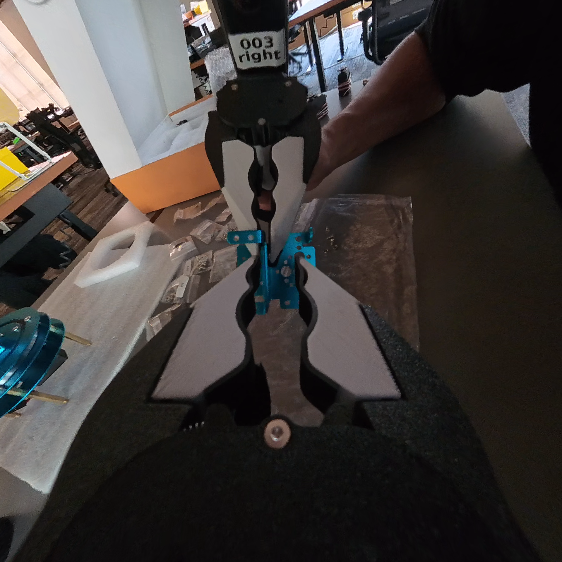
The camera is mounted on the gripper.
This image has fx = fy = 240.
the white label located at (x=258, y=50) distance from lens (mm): 173
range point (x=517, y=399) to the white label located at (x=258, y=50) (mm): 297
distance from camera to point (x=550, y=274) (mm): 184
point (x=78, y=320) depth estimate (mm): 356
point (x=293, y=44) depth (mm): 3646
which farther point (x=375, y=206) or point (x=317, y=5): point (x=317, y=5)
